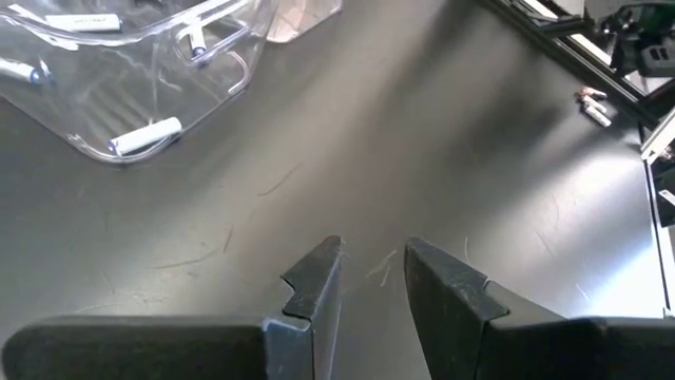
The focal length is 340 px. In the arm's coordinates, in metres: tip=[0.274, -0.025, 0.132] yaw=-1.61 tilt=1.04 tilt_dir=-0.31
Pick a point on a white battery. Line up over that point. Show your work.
White battery: pixel (158, 131)
Going straight down, the gripper lands at: (270, 340)
Offset right in the picture ≈ -0.097 m
Offset up in the picture ≈ 0.119 m
Picture right, in the arm's axes = (cos(yaw), sin(yaw)) = (cos(-1.61), sin(-1.61)) = (-0.039, -0.999)
Picture up, in the arm's axes = (-sin(yaw), cos(yaw)) = (0.999, -0.039)
Move = offset right × picture right + offset up × picture up = -0.097 × (-0.039, -0.999) + 0.119 × (0.999, -0.039) = (0.123, 0.092) m
New position = tip + move = (0.274, -0.025) + (0.123, 0.092) = (0.397, 0.067) m
Distance to move = √(0.123² + 0.092²) = 0.154 m
Lined up before the move (within 0.02 m)? 0.154 ≥ 0.02, so no
